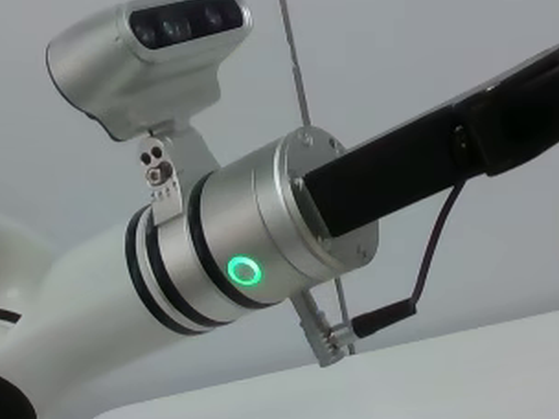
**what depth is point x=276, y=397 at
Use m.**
0.768 m

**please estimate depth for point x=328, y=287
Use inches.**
32.1 in

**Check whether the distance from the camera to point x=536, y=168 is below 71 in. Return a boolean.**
True

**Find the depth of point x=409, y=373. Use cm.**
76.3 cm

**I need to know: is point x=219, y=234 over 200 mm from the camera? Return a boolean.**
True

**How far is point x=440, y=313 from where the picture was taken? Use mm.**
828 mm

